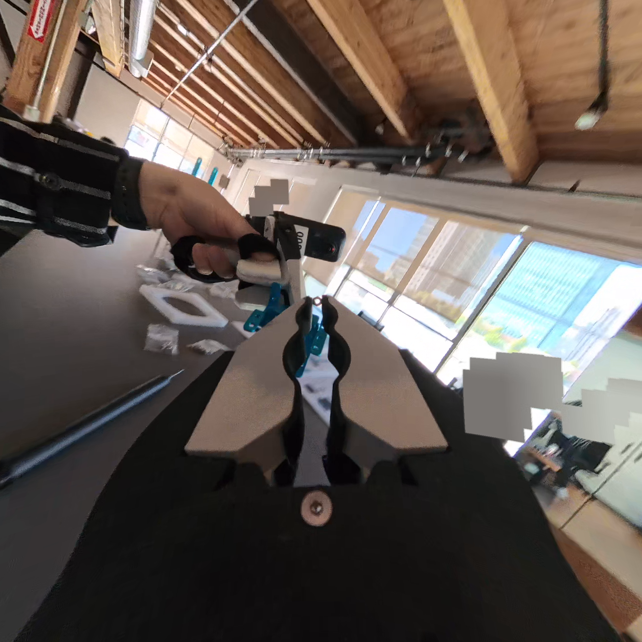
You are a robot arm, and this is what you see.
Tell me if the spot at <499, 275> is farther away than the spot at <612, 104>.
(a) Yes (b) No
(a) Yes

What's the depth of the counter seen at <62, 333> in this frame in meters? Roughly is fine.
0.3m

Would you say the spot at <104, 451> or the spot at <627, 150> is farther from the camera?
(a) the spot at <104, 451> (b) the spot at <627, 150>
(b) the spot at <627, 150>

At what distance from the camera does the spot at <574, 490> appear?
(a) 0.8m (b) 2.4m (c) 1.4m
(b) 2.4m

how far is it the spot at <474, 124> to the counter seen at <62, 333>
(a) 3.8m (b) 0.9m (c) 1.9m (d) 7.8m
(a) 3.8m

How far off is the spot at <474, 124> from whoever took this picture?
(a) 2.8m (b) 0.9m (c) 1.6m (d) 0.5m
(a) 2.8m

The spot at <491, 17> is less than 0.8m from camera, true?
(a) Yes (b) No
(b) No

